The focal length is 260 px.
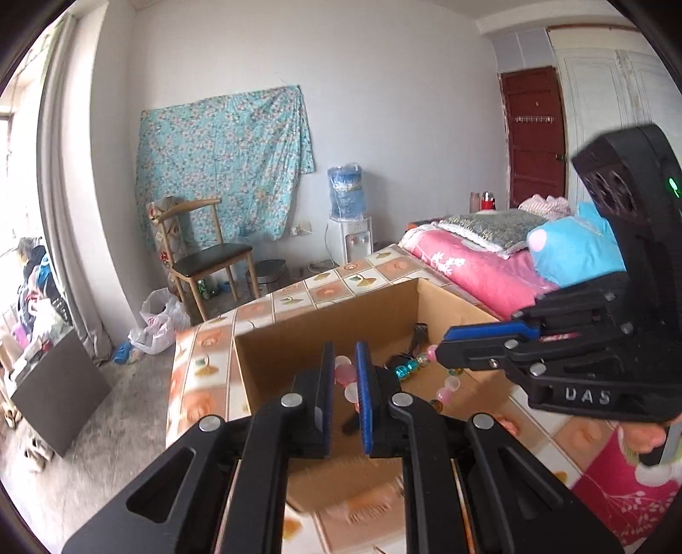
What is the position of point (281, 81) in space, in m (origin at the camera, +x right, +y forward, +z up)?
(-0.426, 1.409, 1.465)

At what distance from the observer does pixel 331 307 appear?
0.384 metres

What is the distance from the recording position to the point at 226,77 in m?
1.270

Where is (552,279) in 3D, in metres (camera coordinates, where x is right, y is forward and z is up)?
(0.515, 0.488, 0.018)

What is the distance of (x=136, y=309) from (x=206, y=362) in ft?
4.200

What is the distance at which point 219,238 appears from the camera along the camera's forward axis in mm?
1480

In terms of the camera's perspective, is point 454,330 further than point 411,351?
No

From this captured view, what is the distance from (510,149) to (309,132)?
2.162 meters

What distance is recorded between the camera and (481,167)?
2168mm

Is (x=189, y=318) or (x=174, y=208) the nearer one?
(x=174, y=208)

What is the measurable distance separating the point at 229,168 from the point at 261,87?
0.650 metres

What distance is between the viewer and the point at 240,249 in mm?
1301

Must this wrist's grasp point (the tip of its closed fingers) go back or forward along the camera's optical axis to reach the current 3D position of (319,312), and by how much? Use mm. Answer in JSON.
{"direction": "forward", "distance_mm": 249}

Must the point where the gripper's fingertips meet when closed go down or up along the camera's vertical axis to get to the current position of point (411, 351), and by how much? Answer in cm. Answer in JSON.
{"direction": "down", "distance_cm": 7.0}

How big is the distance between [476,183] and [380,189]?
1111 millimetres

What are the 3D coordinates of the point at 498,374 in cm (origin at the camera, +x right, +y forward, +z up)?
(17.1, 23.8, -9.6)

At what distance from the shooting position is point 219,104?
1345 mm

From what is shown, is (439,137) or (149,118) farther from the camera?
(439,137)

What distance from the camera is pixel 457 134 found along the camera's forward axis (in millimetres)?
1939

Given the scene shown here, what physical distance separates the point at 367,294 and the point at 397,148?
187.7cm

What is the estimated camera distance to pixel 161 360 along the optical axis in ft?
3.691

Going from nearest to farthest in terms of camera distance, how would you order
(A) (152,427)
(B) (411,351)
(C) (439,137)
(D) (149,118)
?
(B) (411,351) → (A) (152,427) → (D) (149,118) → (C) (439,137)

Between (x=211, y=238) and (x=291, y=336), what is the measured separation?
163.2cm

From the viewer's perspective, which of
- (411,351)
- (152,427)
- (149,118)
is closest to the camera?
(411,351)

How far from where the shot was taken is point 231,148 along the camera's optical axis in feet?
4.978

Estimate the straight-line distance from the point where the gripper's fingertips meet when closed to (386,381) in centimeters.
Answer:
3.9

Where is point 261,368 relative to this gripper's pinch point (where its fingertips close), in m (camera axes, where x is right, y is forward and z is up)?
(-0.120, 0.240, -0.088)
